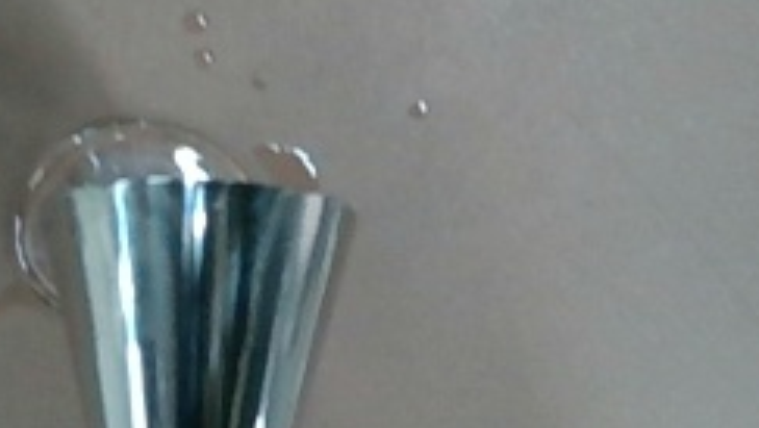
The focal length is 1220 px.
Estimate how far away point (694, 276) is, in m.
0.366
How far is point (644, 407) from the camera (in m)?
0.397
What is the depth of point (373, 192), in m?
0.337
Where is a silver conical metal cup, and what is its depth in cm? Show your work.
Position in the image: (188, 282)
Edges: (75, 358), (293, 414)
Span in pixels = √((293 - 75)² + (414 - 358)²) = 225 px
Actual span ≈ 2.7 cm
Distance = focal length · actual span / span in pixels = 1220 · 2.7 / 225 = 14.6 cm
